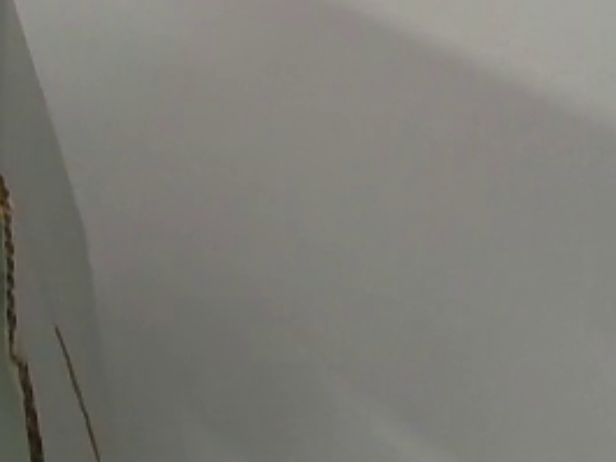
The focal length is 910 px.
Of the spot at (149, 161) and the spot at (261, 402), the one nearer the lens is the spot at (261, 402).
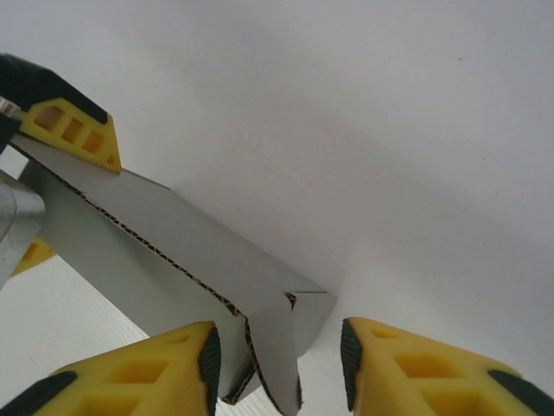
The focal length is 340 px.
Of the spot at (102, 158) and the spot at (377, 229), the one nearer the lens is the spot at (102, 158).
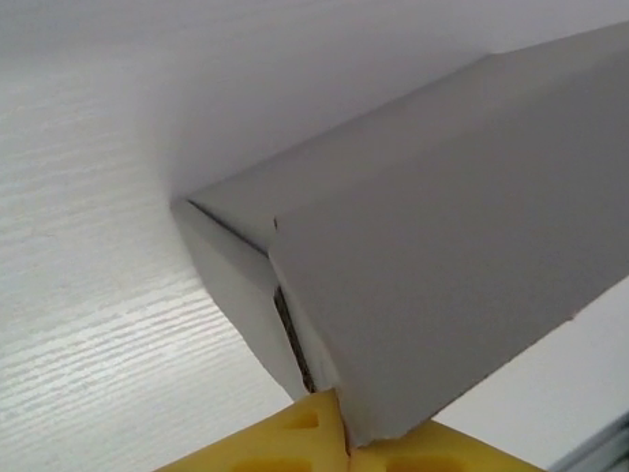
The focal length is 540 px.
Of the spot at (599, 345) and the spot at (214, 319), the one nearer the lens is the spot at (214, 319).
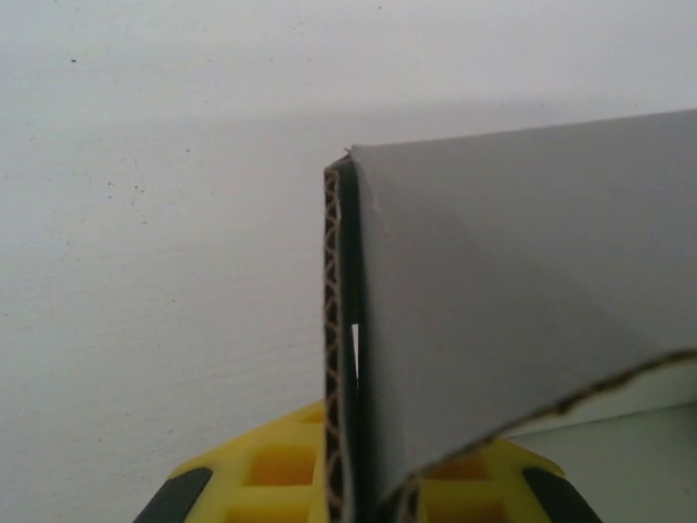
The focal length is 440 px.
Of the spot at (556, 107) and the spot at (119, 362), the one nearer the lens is the spot at (119, 362).
